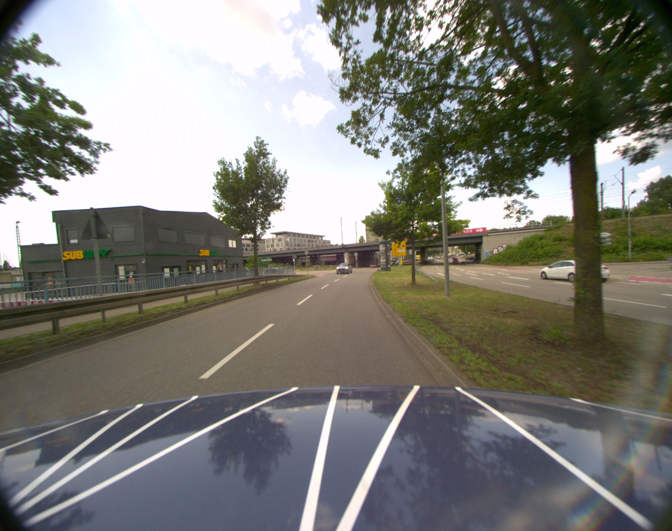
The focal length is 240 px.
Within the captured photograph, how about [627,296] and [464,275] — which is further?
[464,275]

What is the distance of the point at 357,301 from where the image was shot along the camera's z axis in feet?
35.4

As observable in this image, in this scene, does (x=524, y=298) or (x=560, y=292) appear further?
(x=560, y=292)

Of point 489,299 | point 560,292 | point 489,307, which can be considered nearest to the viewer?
point 489,307

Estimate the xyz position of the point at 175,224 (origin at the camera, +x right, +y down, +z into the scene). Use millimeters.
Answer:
(-15631, -4183, 22753)

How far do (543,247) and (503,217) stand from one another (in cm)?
4506

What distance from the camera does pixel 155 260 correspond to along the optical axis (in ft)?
66.4

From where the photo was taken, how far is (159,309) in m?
9.44

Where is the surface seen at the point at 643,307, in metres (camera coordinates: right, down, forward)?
(10.98, 1.40, 8.47)

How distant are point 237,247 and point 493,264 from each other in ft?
149

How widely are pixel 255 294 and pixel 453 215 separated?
41.6 ft

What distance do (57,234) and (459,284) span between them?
32014 mm

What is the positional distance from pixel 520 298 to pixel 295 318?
10359mm

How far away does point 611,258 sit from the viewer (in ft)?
11.0

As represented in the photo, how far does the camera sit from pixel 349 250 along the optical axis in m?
72.3

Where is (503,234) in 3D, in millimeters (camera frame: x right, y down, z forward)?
(33912, -6787, 48061)

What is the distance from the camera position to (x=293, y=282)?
64.9ft

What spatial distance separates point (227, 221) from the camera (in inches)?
515

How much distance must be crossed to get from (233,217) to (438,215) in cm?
1083

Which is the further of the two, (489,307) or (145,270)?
(145,270)

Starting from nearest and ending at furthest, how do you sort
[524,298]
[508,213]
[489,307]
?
1. [508,213]
2. [489,307]
3. [524,298]

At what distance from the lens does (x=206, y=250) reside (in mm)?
27221

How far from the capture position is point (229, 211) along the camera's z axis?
43.2 feet
